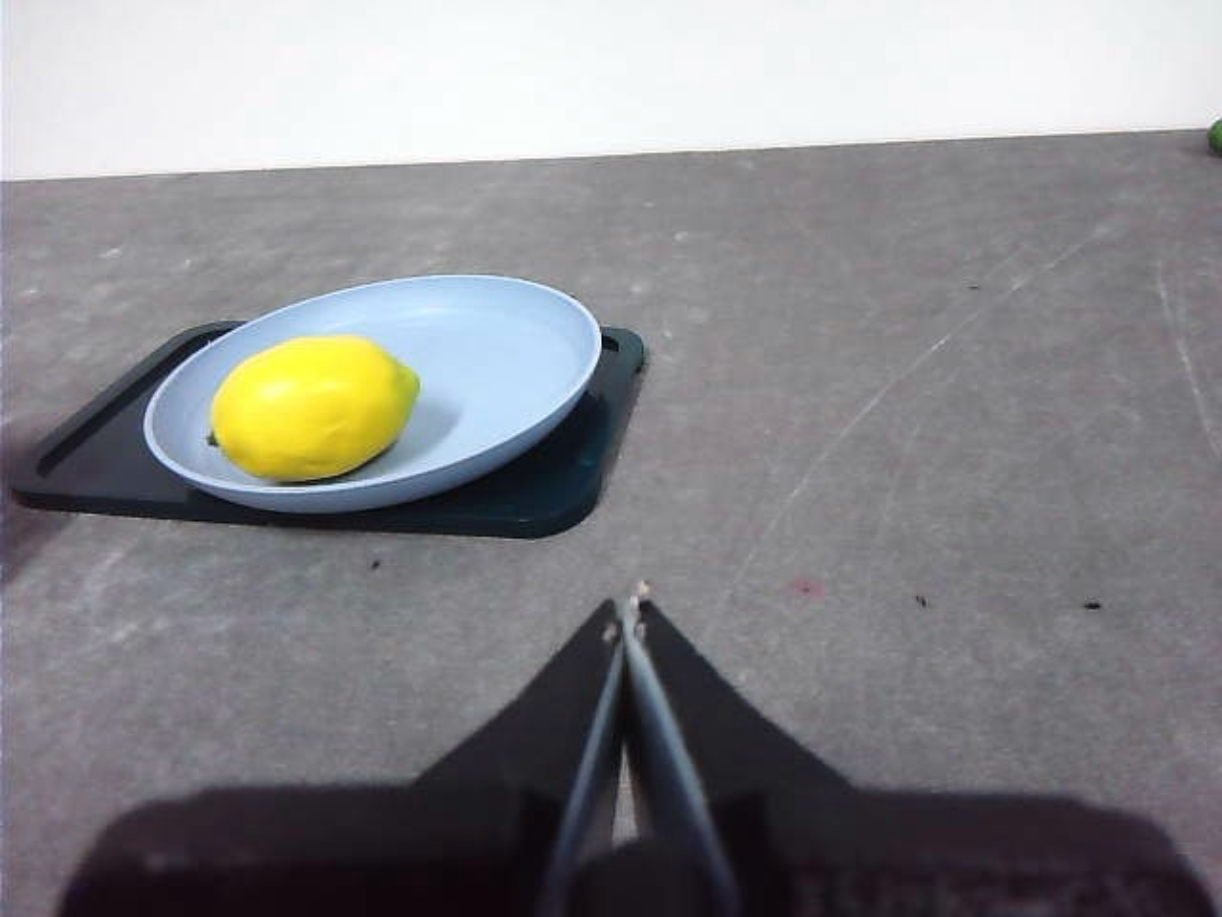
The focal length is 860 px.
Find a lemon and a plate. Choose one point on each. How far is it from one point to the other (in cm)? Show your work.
Lemon: pixel (308, 409), depth ≈ 32.5 cm
Plate: pixel (503, 348), depth ≈ 43.1 cm
Difference across the image ≈ 6.8 cm
Depth difference = 43.1 - 32.5 = 10.6 cm
Total distance = √(difference across the image² + depth difference²) = √(6.8² + 10.6²) = 12.6 cm
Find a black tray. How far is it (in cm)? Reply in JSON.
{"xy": [96, 467], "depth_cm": 38.9}
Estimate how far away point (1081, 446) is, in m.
0.347
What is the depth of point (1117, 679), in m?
0.254
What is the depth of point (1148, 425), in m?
0.354
